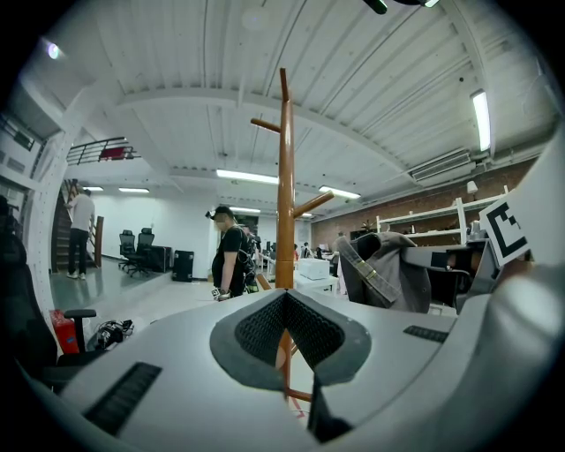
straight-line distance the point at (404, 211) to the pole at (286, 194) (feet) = 14.2
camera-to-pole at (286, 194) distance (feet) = 0.8
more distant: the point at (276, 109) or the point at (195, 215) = point at (195, 215)
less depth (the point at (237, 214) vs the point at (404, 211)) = point at (404, 211)
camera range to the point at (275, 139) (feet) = 6.2
